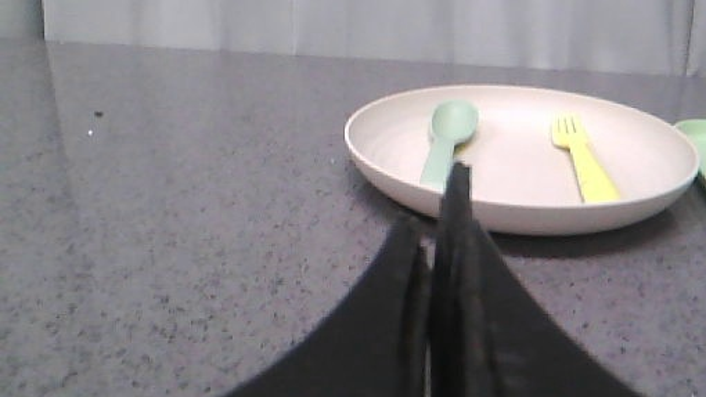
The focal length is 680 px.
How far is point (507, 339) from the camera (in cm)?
7.9
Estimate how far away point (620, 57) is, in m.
0.762
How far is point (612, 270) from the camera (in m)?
0.345
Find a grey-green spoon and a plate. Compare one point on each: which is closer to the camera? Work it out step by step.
Grey-green spoon: at (453, 122), depth ≈ 49.9 cm
Plate: at (523, 188), depth ≈ 42.8 cm
Compare the depths: 42.8 < 49.9
Closer to the camera: plate
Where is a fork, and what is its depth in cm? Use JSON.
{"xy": [568, 130], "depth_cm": 51.0}
